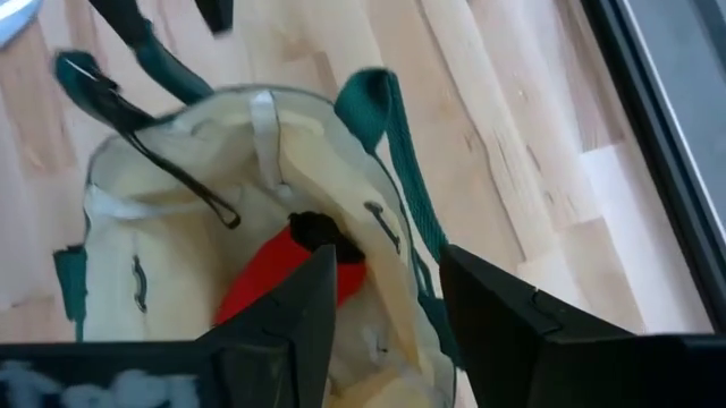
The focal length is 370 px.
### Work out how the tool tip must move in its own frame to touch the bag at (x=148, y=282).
11.8 cm left, then 4.7 cm down, then 6.3 cm forward

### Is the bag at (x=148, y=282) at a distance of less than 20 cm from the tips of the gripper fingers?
yep

